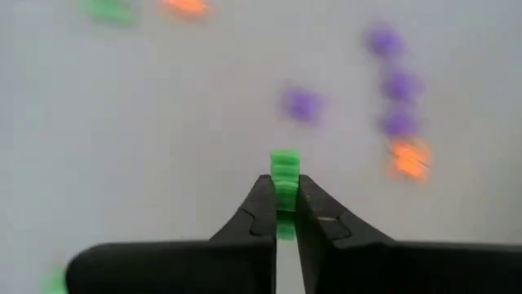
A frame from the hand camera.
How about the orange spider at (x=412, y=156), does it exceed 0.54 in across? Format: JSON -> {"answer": true}
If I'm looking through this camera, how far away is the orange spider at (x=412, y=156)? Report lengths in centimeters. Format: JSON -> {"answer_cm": 17.7}
